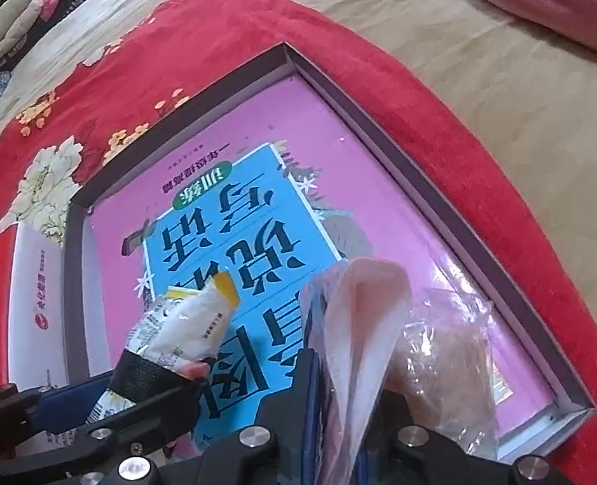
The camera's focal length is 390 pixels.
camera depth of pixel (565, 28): 205 mm
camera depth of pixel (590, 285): 145 mm
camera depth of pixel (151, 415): 127 mm
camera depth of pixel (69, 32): 1023 mm
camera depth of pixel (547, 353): 118 mm
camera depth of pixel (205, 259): 233 mm
